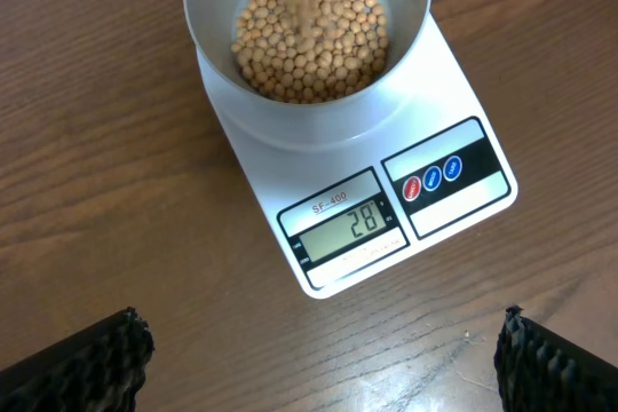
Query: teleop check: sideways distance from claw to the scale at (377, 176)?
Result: right: 1.3 in
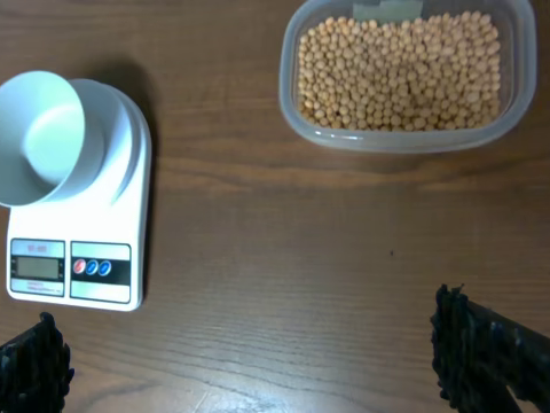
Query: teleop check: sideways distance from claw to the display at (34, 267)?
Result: left: 8.0 in
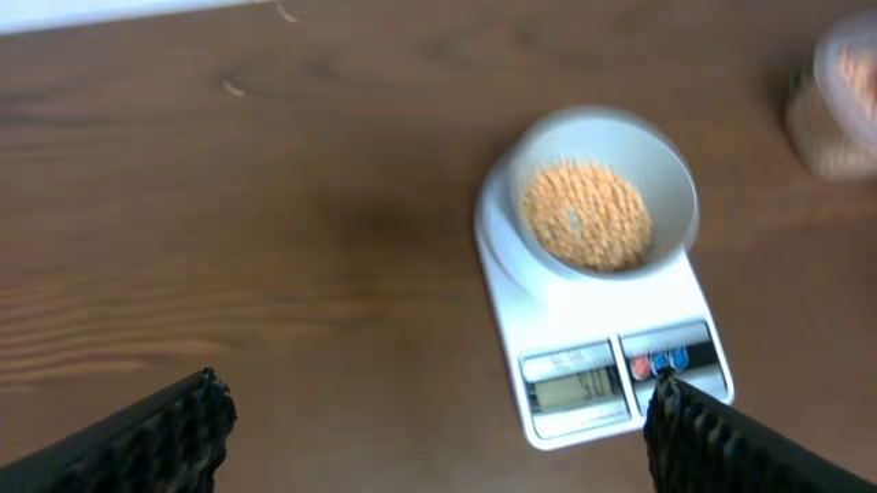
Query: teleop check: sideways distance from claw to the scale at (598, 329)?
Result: right: 4.3 in
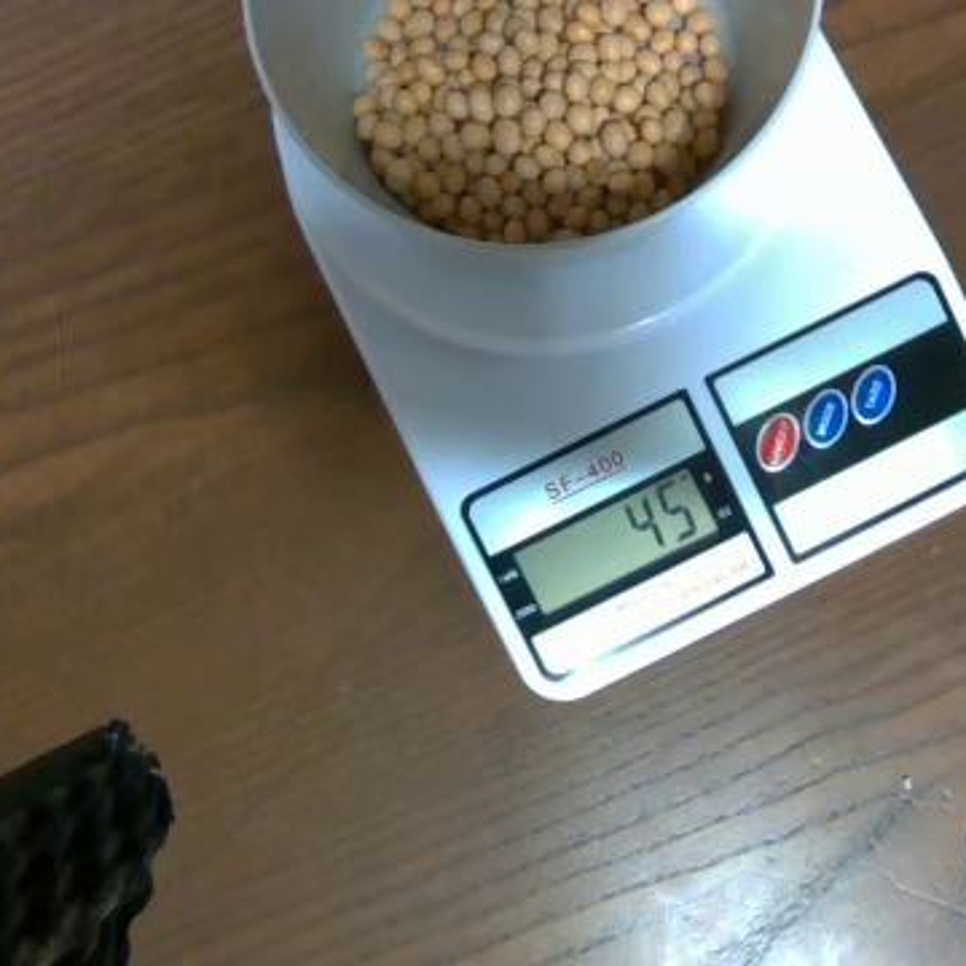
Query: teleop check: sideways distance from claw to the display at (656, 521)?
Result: right: 0.8 in
